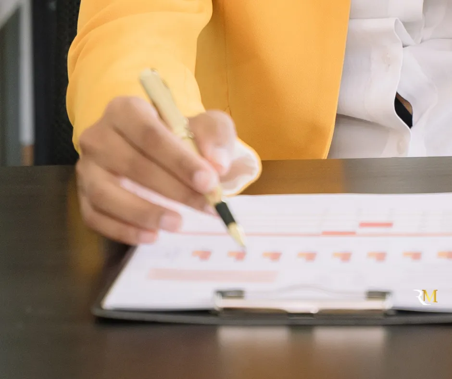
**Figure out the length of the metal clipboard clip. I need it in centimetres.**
9.5

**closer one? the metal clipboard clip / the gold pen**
metal clipboard clip

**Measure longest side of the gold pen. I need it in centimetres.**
13.2

